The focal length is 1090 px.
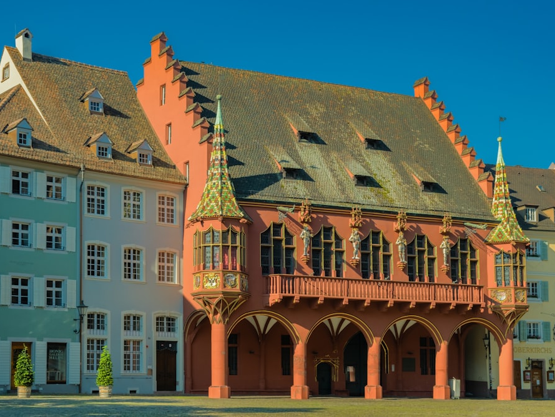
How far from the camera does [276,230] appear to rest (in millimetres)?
53376

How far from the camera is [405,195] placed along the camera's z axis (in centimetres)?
5754

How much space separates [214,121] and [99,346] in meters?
13.0

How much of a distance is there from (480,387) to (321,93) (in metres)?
18.8

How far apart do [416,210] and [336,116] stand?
26.0 ft

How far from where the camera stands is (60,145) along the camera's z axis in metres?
51.5

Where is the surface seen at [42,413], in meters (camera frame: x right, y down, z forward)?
(-7.20, 6.27, 33.36)

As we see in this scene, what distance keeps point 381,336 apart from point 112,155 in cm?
1613

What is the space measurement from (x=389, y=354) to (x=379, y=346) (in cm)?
425

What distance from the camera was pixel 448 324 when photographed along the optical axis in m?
56.5

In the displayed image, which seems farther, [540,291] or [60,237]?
[540,291]

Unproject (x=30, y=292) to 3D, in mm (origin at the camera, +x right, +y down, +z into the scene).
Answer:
(-11077, 3758, 48966)

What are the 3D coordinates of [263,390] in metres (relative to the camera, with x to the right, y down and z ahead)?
(-0.73, 9.22, 55.37)

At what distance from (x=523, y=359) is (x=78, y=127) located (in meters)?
29.1

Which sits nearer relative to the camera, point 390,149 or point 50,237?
point 50,237

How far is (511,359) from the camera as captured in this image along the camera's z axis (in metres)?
57.2

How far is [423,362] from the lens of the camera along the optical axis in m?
60.5

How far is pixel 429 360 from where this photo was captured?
60677mm

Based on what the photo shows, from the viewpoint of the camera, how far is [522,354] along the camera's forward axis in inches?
2506

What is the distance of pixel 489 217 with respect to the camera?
58882mm
